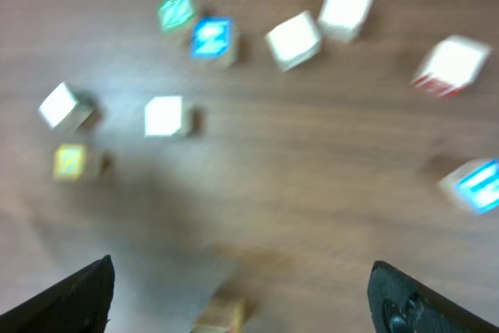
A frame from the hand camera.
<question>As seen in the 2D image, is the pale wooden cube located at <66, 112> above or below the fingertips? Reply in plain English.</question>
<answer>The pale wooden cube located at <66, 112> appears above the fingertips in the 2D image.</answer>
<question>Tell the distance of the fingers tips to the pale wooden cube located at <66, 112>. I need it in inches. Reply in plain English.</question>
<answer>The pale wooden cube located at <66, 112> is located 11.3 in from the end effector's fingertips.</answer>
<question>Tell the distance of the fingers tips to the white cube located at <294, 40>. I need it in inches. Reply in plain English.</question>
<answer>The white cube located at <294, 40> is located 8.7 in from the end effector's fingertips.</answer>
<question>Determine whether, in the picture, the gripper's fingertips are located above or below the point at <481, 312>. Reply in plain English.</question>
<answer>The gripper's fingertips appear above the point at <481, 312> in the picture.</answer>
